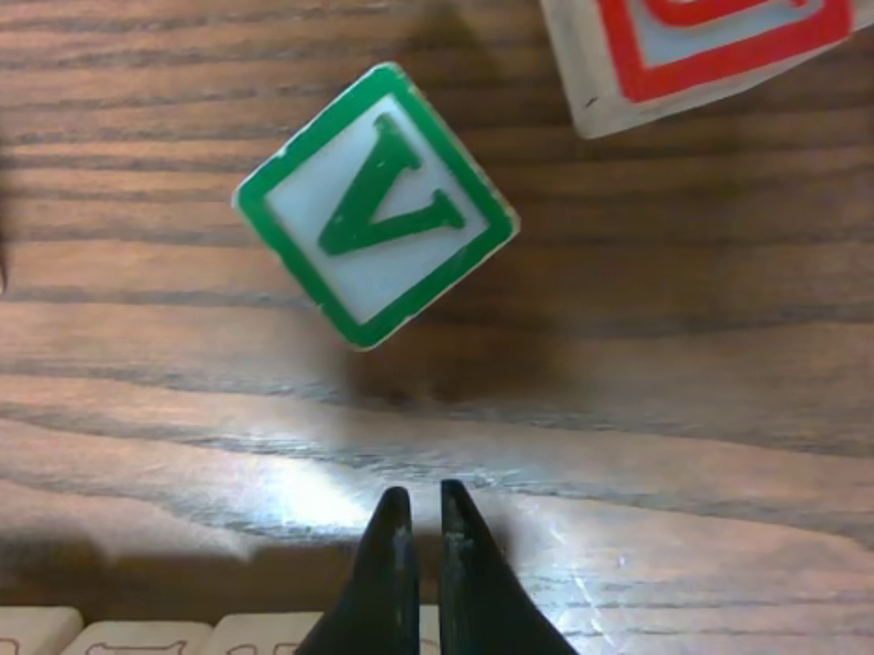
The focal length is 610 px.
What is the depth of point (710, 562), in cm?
11.7
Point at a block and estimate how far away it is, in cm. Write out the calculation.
Location: (382, 216)
Edge pixels: (308, 126), (444, 290)
Apparent span = sqrt((444 - 308)^2 + (290 - 126)^2) = 213 px
Actual span ≈ 2.9 cm
Depth = focal length * actual span / apparent span = 610 * 2.9 / 213 = 8.3 cm
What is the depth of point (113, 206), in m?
0.118
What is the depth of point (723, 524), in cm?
11.5
